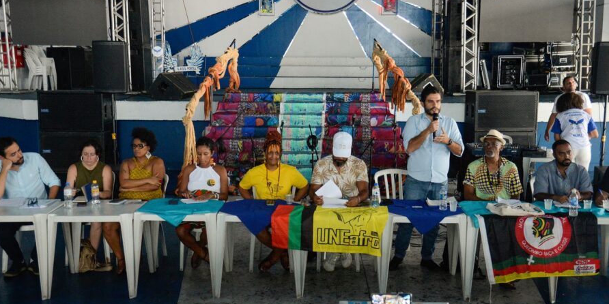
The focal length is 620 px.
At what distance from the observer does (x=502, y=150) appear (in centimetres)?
718

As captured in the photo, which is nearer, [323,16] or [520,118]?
[520,118]

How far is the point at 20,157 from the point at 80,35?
7527 mm

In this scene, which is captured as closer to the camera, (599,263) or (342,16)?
(599,263)

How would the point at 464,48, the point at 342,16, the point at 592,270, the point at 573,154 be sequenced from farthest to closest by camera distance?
the point at 342,16 → the point at 464,48 → the point at 573,154 → the point at 592,270

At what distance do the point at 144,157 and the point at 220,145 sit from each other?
73 centimetres

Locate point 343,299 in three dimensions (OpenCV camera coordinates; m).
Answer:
(0.28, 1.06, 4.43)

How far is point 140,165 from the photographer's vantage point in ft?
17.4

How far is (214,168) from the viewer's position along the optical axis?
5.17 meters

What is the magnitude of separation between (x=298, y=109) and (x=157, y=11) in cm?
495

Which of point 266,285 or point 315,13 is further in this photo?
point 315,13

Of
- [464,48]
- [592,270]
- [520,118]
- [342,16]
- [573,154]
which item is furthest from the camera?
[342,16]

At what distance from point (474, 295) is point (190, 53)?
30.9 ft

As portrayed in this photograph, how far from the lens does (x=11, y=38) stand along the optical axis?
38.9ft

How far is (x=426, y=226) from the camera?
14.0 feet

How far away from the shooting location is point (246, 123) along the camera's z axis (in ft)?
28.9

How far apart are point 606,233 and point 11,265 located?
190 inches

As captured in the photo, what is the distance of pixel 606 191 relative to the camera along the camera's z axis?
479 cm

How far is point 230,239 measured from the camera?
5.18m

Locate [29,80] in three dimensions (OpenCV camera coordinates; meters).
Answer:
(-5.49, -1.42, 12.54)

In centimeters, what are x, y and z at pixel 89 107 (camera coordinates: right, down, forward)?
(-295, -61, 860)

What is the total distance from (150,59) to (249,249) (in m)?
7.15

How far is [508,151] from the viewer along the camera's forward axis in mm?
7141
